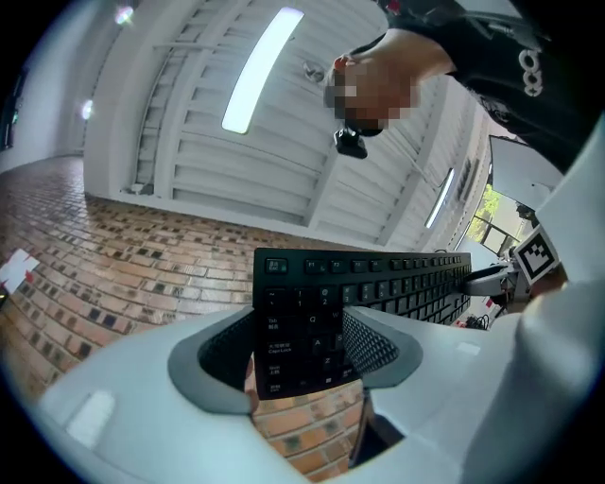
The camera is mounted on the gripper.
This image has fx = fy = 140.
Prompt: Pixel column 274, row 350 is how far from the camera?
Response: About 0.08 m.

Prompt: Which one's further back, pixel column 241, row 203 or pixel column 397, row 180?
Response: Pixel column 397, row 180.

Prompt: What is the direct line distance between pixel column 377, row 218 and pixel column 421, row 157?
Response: About 1.31 m.

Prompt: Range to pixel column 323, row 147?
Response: About 1.36 m.

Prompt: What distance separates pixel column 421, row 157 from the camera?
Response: About 1.74 m.

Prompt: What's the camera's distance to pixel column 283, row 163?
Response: About 1.33 m.

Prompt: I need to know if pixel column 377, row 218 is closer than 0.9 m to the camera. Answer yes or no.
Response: No.

